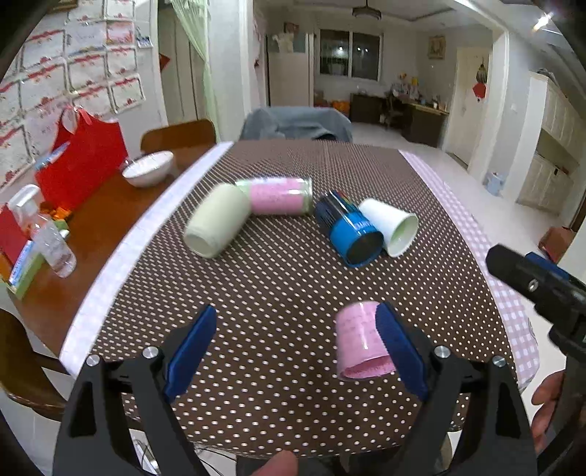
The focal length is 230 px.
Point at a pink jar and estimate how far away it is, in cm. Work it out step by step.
Location: (278, 195)
Edges: (248, 196), (311, 196)
Apparent size = 311 - 248 = 63 px
True size ≈ 10.4 cm
Distance from the camera = focal length × true size / apparent size = 230 × 10.4 / 63 = 38.0 cm
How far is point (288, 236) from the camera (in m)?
0.36
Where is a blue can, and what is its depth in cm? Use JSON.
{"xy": [349, 230], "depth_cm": 28.8}
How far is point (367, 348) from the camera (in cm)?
17.5
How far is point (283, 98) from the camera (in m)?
3.19
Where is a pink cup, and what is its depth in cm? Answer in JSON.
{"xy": [361, 341], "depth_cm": 18.2}
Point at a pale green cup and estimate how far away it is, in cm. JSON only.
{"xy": [216, 225], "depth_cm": 30.2}
